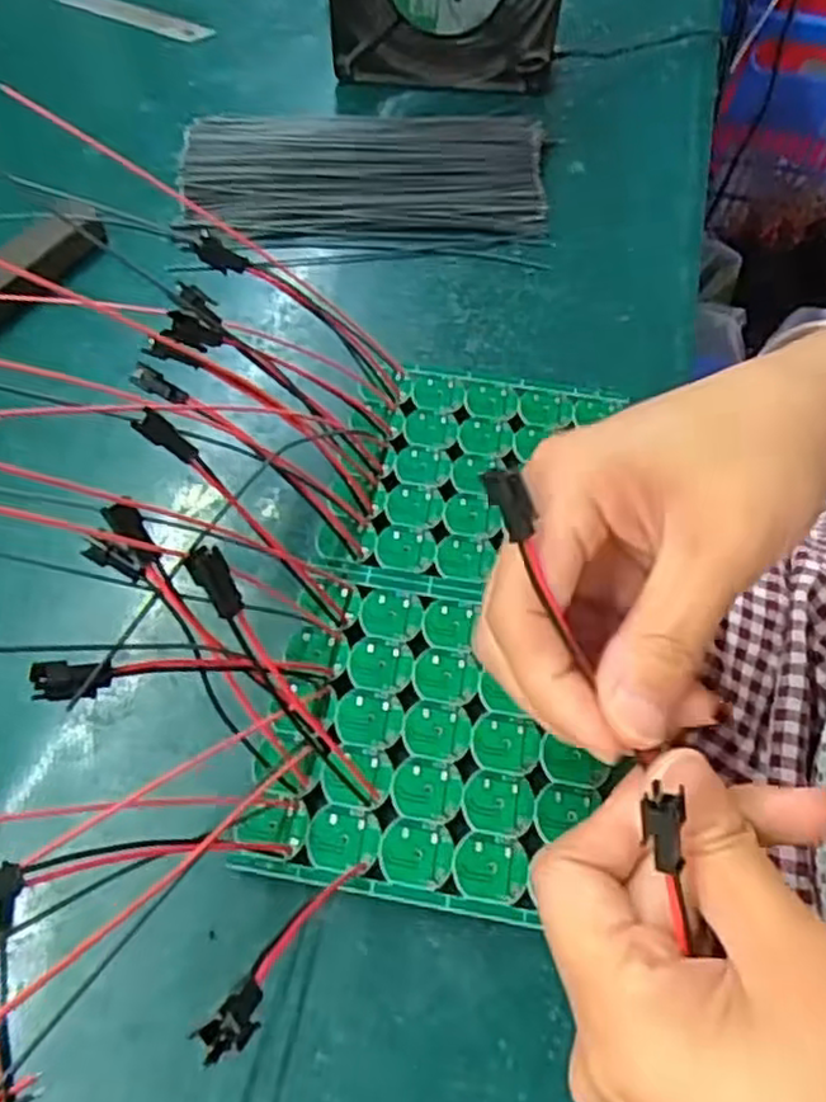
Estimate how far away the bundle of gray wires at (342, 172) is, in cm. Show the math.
Endpoints: (181, 179), (542, 179)
True size ≈ 18.1 cm
Size in pixels = 542 − 181 = 361 px
Focal length ≈ 850 px
Depth = focal length × true size ÷ size in pixels = 850 × 18.1 ÷ 361 = 42.6 cm
